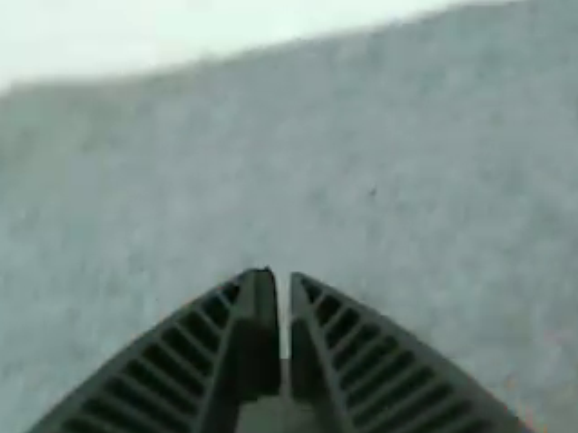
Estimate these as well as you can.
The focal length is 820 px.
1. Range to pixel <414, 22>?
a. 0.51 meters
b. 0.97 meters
a
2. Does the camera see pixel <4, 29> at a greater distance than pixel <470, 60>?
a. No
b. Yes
b
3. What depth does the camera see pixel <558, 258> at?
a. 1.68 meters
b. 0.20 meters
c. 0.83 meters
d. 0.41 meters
d
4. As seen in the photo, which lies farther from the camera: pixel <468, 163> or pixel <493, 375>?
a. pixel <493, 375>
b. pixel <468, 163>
b
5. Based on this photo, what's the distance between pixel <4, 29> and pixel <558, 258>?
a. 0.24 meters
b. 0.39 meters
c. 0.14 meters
b
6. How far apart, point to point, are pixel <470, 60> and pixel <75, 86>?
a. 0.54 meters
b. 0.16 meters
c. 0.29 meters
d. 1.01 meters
c
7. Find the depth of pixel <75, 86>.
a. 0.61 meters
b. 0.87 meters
a
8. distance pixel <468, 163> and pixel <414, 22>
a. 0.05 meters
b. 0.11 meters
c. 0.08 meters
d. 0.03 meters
b
